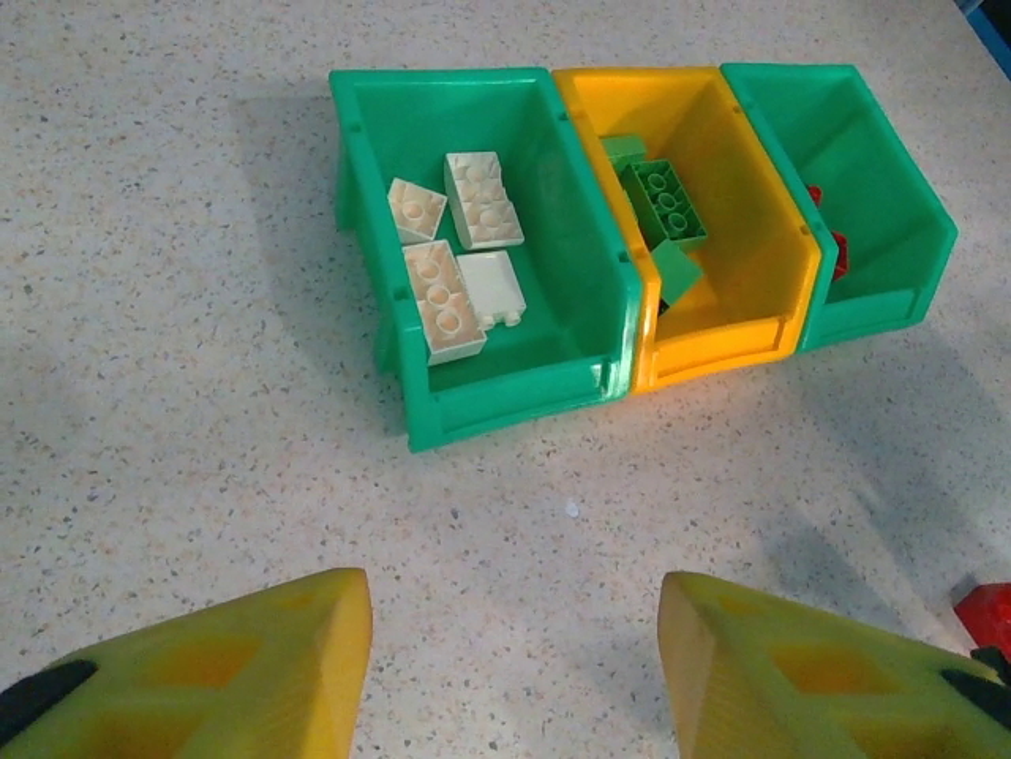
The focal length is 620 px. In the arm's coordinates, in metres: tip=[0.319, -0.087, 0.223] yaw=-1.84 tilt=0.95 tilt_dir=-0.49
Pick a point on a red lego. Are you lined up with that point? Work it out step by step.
Red lego: at (984, 609)
Where the gripper would land if lowered vertically: (377, 646)
Offset right in the picture ~ 0.350 m
Offset up in the picture ~ 0.026 m
Picture right, in the arm's axes = (cos(yaw), sin(yaw)) = (cos(-1.84), sin(-1.84)) = (-0.266, -0.964)
Picture up, in the arm's axes = (-sin(yaw), cos(yaw)) = (0.964, -0.266)
Move = offset right * picture right + offset up * picture up = 0.350 * (-0.266, -0.964) + 0.026 * (0.964, -0.266) = (-0.068, -0.344) m
Target = tip + move = (0.319, -0.087) + (-0.068, -0.344) = (0.251, -0.431) m
Distance to move = sqrt((-0.068)**2 + (-0.344)**2) = 0.351 m
Lined up (within 0.02 m)? 0.351 >= 0.02, so no
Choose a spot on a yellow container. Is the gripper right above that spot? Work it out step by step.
Yellow container: at (648, 109)
Where the gripper would land if lowered vertically: (377, 646)
Offset right in the picture ~ 0.131 m
Offset up in the picture ~ 0.309 m
Picture right, in the arm's axes = (cos(yaw), sin(yaw)) = (cos(-1.84), sin(-1.84)) = (-0.266, -0.964)
Picture up, in the arm's axes = (-sin(yaw), cos(yaw)) = (0.964, -0.266)
Move = offset right * picture right + offset up * picture up = 0.131 * (-0.266, -0.964) + 0.309 * (0.964, -0.266) = (0.263, -0.208) m
Target = tip + move = (0.319, -0.087) + (0.263, -0.208) = (0.582, -0.295) m
Distance to move = sqrt(0.263**2 + (-0.208)**2) = 0.335 m
Lined up (within 0.02 m)? 0.335 >= 0.02, so no
